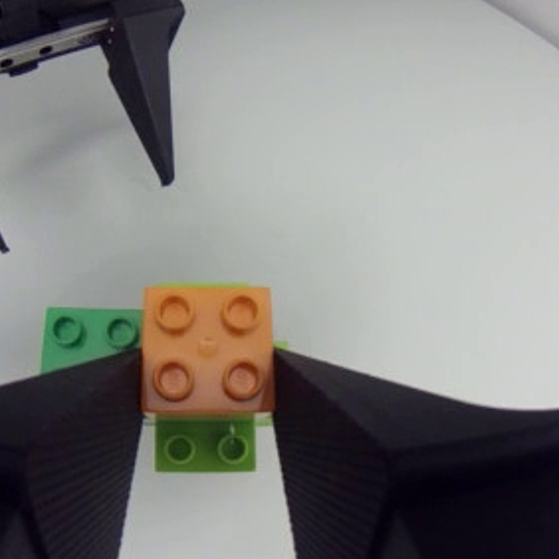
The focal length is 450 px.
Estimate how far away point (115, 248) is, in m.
0.335
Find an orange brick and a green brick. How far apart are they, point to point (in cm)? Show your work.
Orange brick: at (207, 324), depth ≈ 11.1 cm
Green brick: at (203, 443), depth ≈ 12.7 cm
Difference in the image plane ≈ 4.0 cm
Depth difference = 12.7 - 11.1 = 1.6 cm
Total distance = sqrt(difference in the image plane^2 + depth difference^2) = sqrt(4.0^2 + 1.6^2) = 4.3 cm
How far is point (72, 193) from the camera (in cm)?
38.3
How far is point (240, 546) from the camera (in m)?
0.198
